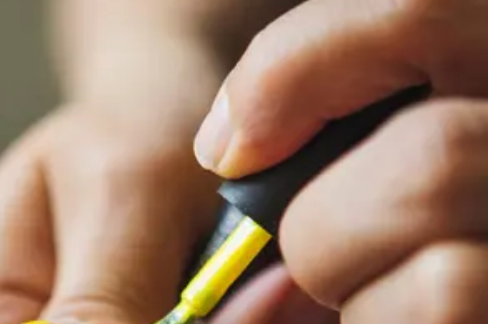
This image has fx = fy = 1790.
the polish applicator depth (from camera) - 0.228 m
the spot at <232, 22> depth beyond the spot at <437, 246> - 0.116 m
camera range to the black bottle cap - 0.223 m
the polish applicator near <257, 223> → the black bottle cap near <308, 162> length - 0.011 m
